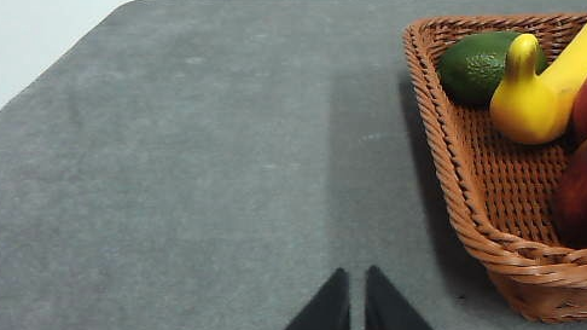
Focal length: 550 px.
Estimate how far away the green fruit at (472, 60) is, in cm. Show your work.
True span ≈ 5.4 cm
Edges: (457, 100), (484, 33)
Span in pixels = √((484 - 457)² + (100 - 33)²) = 72 px
Depth = focal length · true span / span in pixels = 550 · 5.4 / 72 = 41.2 cm
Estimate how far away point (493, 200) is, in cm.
32.8
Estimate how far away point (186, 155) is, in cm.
38.9
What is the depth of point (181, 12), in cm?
66.2
